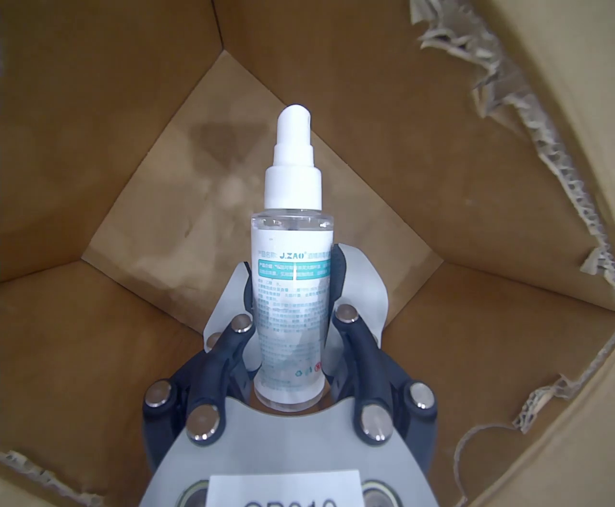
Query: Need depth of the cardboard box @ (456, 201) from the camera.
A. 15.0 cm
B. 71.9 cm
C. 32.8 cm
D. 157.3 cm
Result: A
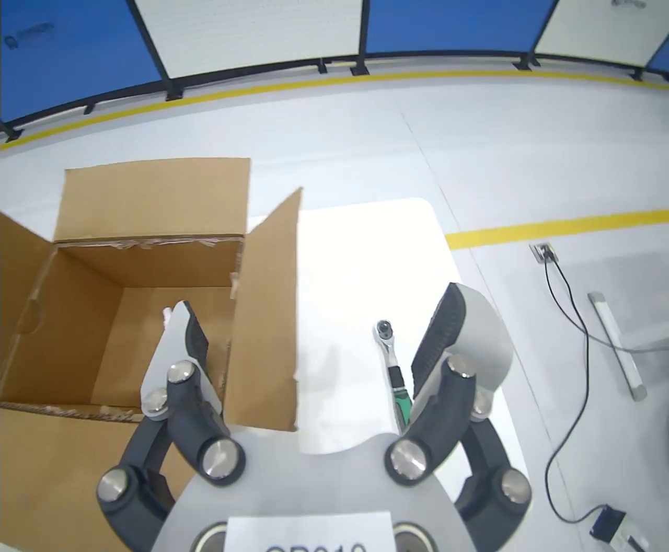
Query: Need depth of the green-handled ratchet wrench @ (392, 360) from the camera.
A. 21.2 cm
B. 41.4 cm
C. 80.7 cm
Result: B
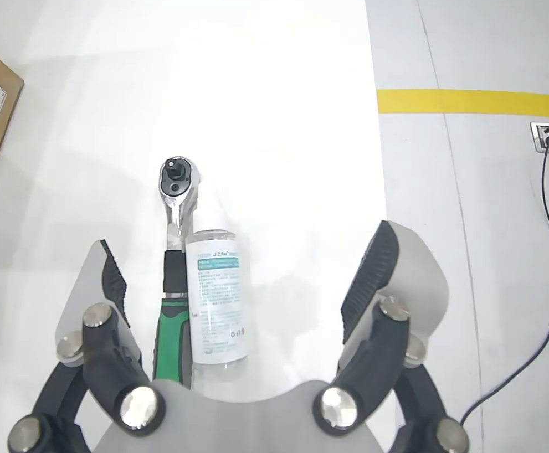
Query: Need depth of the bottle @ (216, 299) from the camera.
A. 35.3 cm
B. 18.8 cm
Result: B
